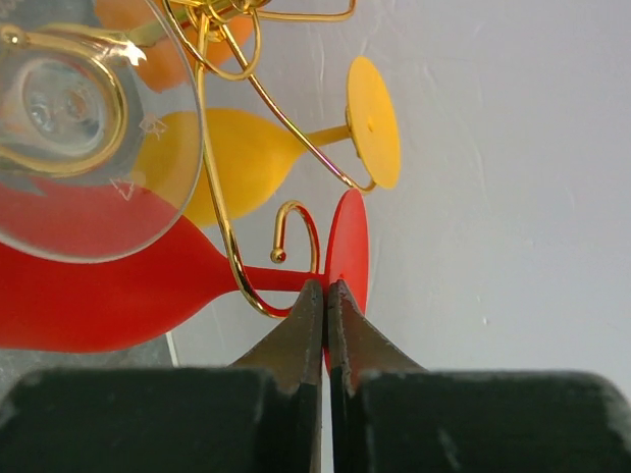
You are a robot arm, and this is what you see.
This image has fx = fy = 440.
In this image, the depth of point <385, 402> is roughly 3 cm.
Measured from the camera, point <241, 334> is 53 cm away.
Point <245, 147> lies at roughly 27 cm from the camera.
The straight-line distance between point <241, 334> and point <125, 286> is 37 cm.
Of point <549, 123> and point <375, 307>, the more remote from the camera is point <375, 307>.
The distance from the camera to point <125, 286> is 18 cm.
